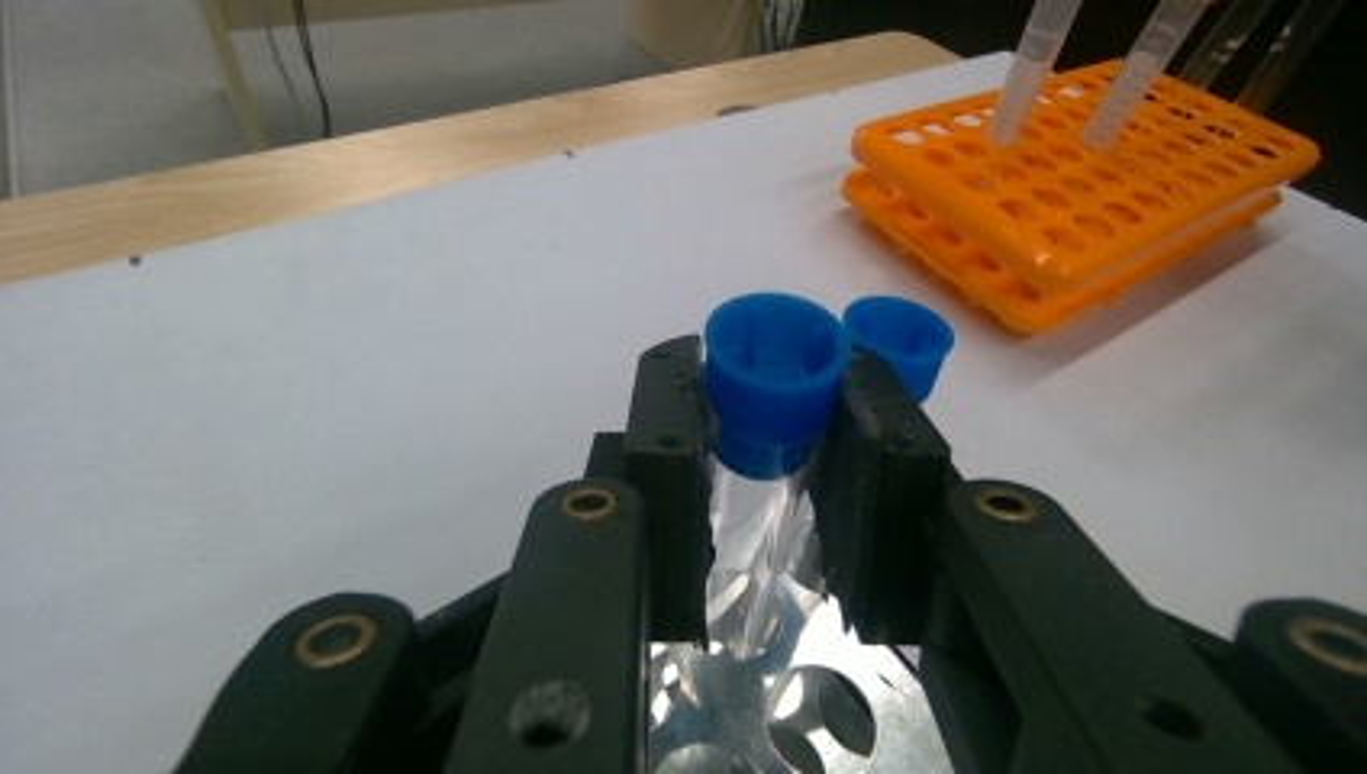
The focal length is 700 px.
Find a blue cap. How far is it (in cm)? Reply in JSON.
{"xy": [775, 340], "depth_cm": 9.9}
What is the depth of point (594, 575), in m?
0.063
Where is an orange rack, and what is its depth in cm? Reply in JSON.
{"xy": [1046, 220], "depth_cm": 28.6}
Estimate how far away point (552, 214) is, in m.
0.336
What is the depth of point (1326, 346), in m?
0.328
